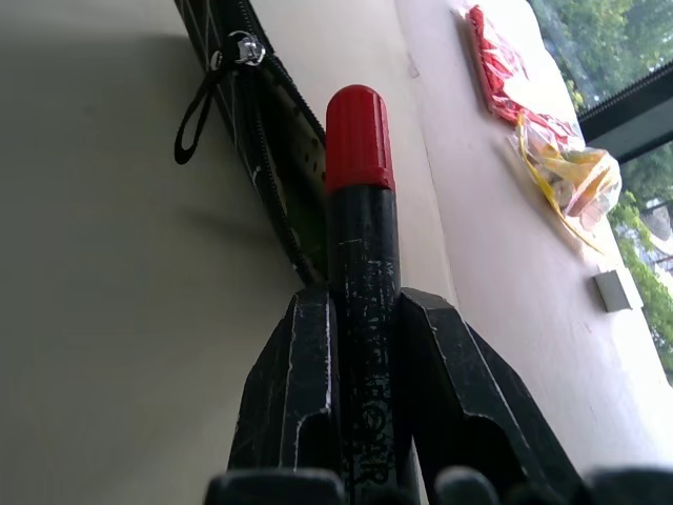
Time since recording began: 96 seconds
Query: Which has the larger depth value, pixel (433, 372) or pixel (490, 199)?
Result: pixel (490, 199)
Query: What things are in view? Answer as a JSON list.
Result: ["marker with a red cap", "black gripper jaws", "dark zippered pouch", "red and white plastic package", "clear and yellow plastic bag", "small white block", "window", "trees"]
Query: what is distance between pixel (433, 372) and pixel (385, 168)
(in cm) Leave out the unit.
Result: 5.5
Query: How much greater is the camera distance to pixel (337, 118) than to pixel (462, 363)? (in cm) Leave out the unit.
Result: 4.4
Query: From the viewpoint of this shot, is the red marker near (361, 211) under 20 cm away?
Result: yep
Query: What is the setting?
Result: It is a pale, plain surface beside a window with green trees outside.
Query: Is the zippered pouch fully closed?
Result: No, it's partly open.
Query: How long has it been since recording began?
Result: It has been 96 seconds since recording began.
